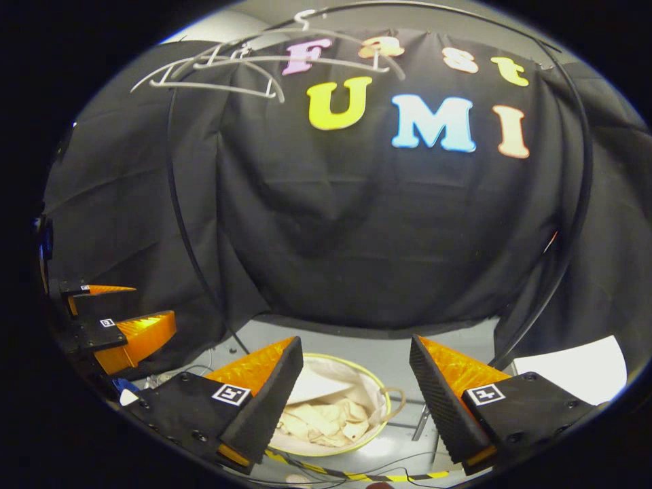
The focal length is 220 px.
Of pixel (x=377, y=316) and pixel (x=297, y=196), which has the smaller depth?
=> pixel (x=297, y=196)
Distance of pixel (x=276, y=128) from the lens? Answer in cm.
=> approximately 78.4 cm
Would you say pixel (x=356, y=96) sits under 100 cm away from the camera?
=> yes
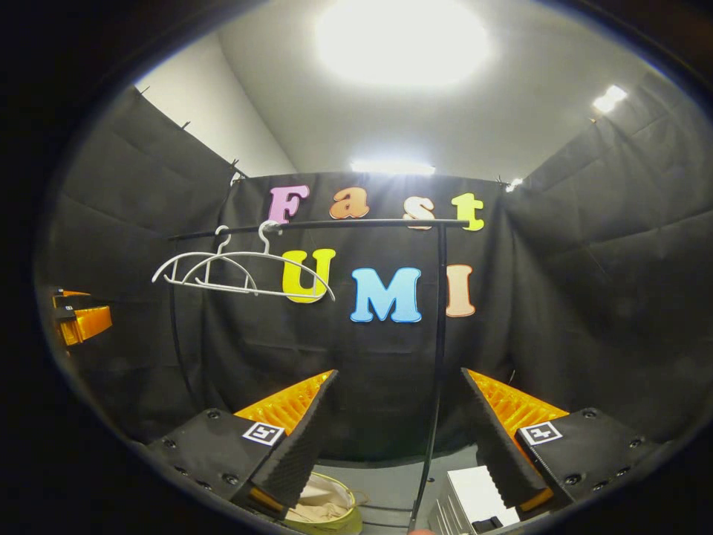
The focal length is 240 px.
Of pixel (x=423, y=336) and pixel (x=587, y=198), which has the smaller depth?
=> pixel (x=587, y=198)
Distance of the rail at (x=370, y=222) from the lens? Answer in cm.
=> approximately 49.2 cm
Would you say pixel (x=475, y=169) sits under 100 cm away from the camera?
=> no
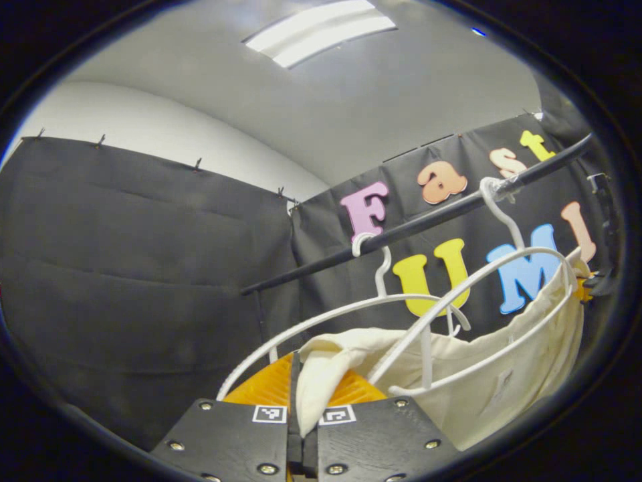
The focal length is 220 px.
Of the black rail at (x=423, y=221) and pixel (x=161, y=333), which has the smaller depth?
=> the black rail at (x=423, y=221)
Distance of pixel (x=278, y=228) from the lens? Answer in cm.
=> approximately 120.2 cm
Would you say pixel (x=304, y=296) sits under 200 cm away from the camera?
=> yes
